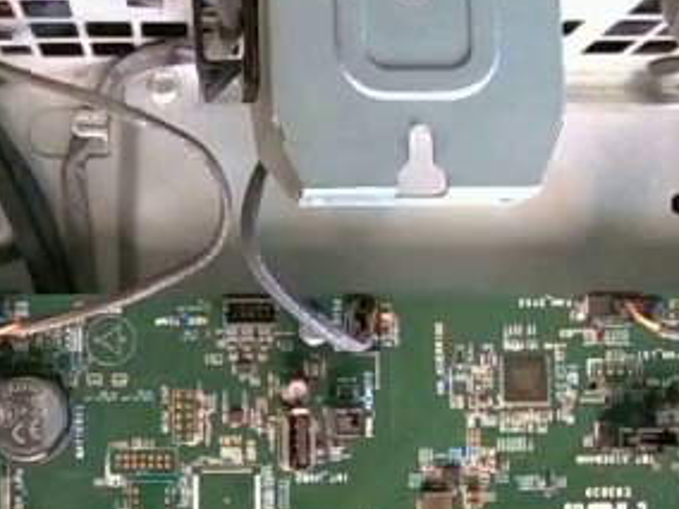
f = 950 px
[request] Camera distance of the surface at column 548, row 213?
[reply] 10.4in
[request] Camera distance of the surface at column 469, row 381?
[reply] 9.5in
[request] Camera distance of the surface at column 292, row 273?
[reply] 9.9in
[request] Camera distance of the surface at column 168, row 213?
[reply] 9.8in
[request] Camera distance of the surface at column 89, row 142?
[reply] 9.7in
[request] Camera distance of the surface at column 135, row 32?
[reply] 9.0in
